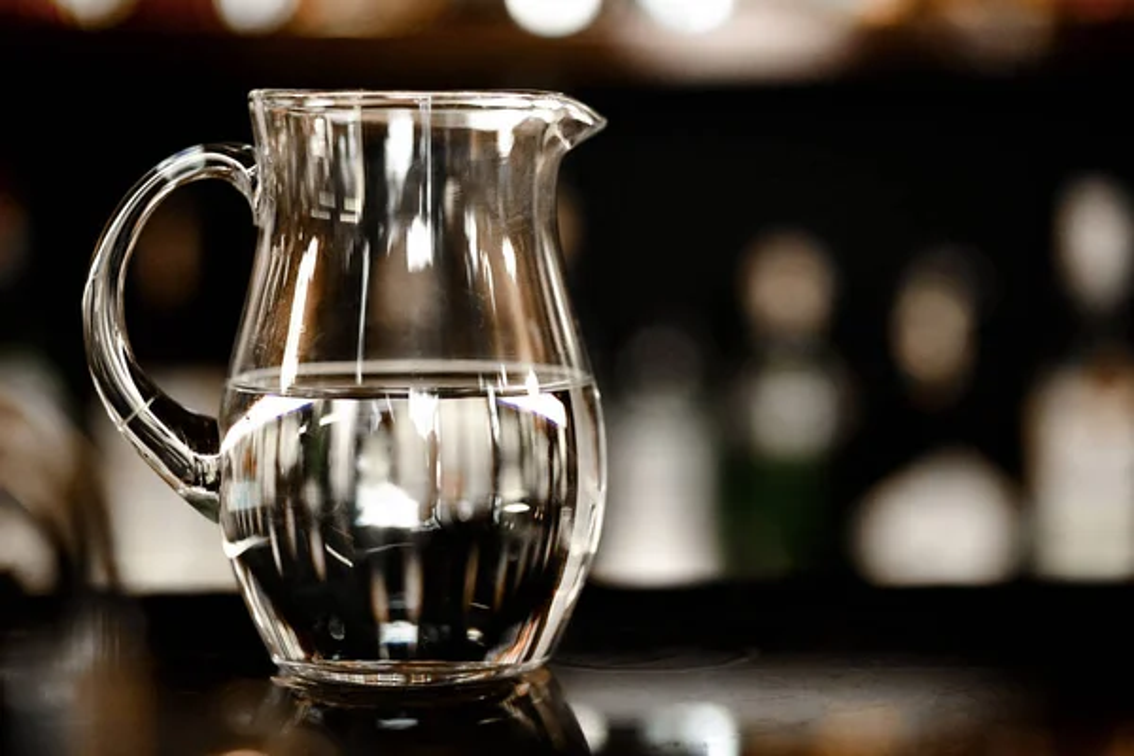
depth to the blurred bottle located at (x=785, y=416) (m): 2.25
the jug handle located at (x=110, y=341) depth (from camera) (m): 0.95
nearer the camera, point (x=900, y=21) or the jug rim located at (x=418, y=101): jug rim located at (x=418, y=101)
Euclidean distance the glass jug located at (x=384, y=386) to the jug base located at (x=399, y=673) (m): 0.09
the glass jug located at (x=384, y=386) z-depth (m): 0.91
depth order point (x=378, y=74) vs the jug base located at (x=399, y=673) - farther: point (x=378, y=74)
